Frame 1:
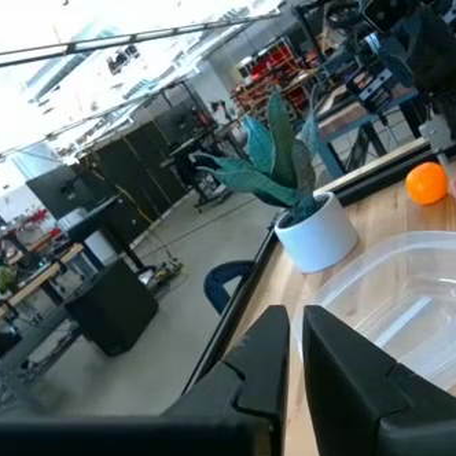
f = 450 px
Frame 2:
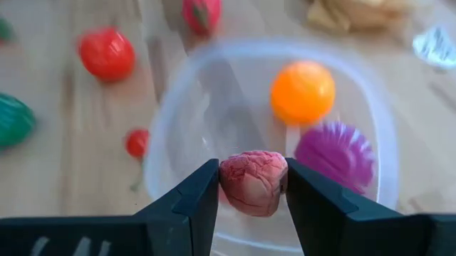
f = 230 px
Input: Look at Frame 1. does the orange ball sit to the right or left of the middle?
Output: right
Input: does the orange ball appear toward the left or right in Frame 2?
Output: right
